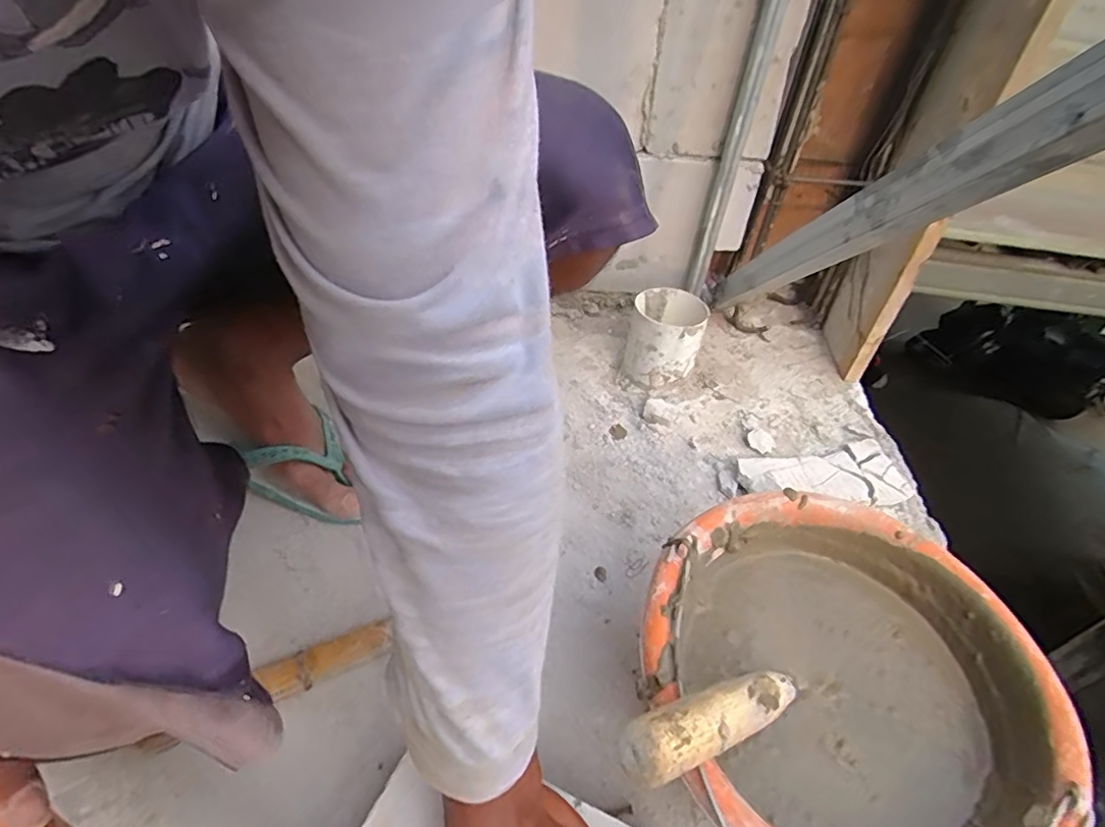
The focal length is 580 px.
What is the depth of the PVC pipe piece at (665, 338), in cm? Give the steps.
Edge pixels: (674, 288), (652, 388)
Actual span: about 13.3 cm
Apparent span = sqrt((674 - 652)^2 + (388 - 288)^2) = 102 px
Distance from the camera = focal length * actual span / apparent span = 580 * 13.3 / 102 = 75.6 cm
